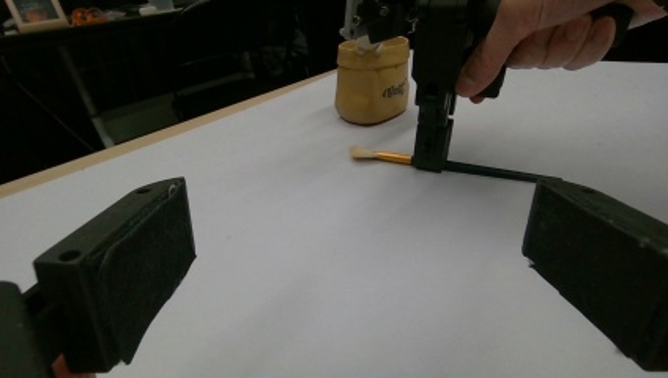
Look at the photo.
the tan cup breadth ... 7.4 centimetres
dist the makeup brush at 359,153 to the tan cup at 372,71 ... 9.3 centimetres
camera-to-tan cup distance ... 34.4 centimetres
